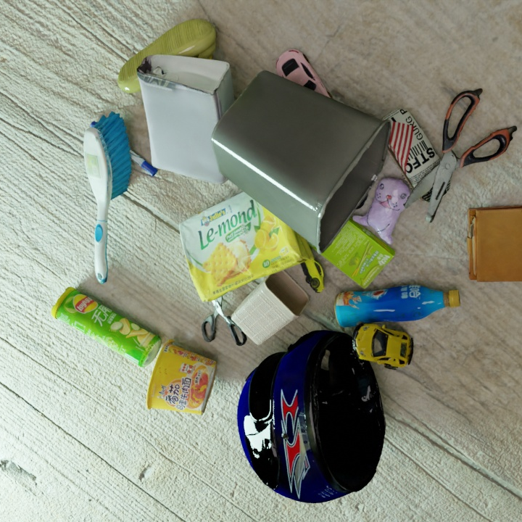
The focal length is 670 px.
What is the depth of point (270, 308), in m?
1.188
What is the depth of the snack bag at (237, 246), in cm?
118.1
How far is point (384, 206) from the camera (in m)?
1.118
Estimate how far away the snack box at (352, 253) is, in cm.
118.4
